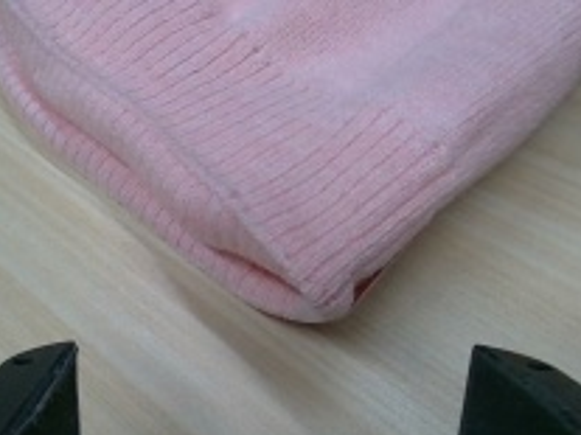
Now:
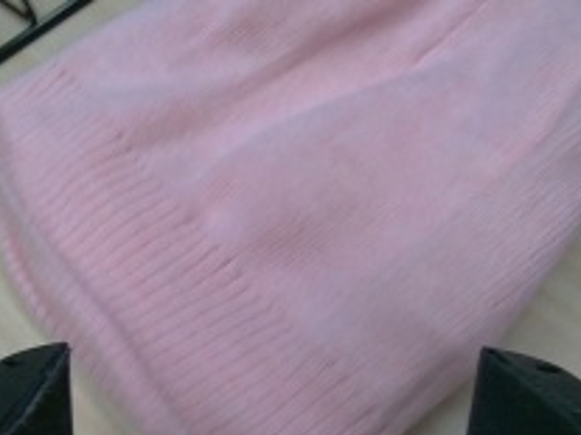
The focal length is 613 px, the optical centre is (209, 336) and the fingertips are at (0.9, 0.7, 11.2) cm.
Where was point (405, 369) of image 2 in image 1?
[469, 103]
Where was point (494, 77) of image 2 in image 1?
out of view
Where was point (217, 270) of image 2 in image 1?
[245, 59]
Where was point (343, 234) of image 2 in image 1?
[381, 15]
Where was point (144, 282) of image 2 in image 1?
[166, 73]
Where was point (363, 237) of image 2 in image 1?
[402, 17]
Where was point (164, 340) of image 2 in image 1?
[194, 121]
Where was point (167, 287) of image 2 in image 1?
[191, 77]
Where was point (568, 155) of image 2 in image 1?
out of view
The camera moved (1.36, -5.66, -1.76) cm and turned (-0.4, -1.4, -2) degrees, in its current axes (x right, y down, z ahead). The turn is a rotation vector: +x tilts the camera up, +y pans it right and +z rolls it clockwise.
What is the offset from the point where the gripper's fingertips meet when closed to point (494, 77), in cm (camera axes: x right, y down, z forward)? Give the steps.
Match in image 1: out of view, so can't triangulate
Depth ~ 19.5 cm
Right of the camera = (x - centre x) * depth / focal length = (494 - 209) * 19.5 / 613 = 9.1 cm
Down from the camera = (y - centre y) * depth / focal length = (77 - 336) * 19.5 / 613 = -8.2 cm
Offset = (right, down, depth) - fingertips = (9.1, -8.2, 19.5) - (0.9, 0.7, 11.2) = (8.2, -8.9, 8.3) cm
Would closing now pinch that exact spot? no
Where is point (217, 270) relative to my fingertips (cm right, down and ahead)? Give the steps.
Match in image 1: (245, 59)
Lens distortion: small
Without the rotation = (245, 59) rotated by (0.4, 1.4, 2) degrees = (270, 55)
Disparity in y = 55 - 270 = -215 px
Pixels from centre = 55 - 336 = -281 px
Depth = (focal length * move down - pixels from centre * move ahead) / disparity = (613 * (-5.66) - (-281) * (-1.76)) / (-215) = (-3469.58 - 494.56) / (-215) = -3964.14 / (-215) = 18.4 cm
Right of the camera = (x - centre x) * depth / focal length = (217 - 209) * 18.4 / 613 = 0.2 cm
Down from the camera = (y - centre y) * depth / focal length = (270 - 336) * 18.4 / 613 = -2.0 cm
Offset = (right, down, depth) - fingertips = (0.2, -2.0, 18.4) - (0.9, 0.7, 11.2) = (-0.7, -2.7, 7.2) cm
Would closing now pinch that exact spot? no
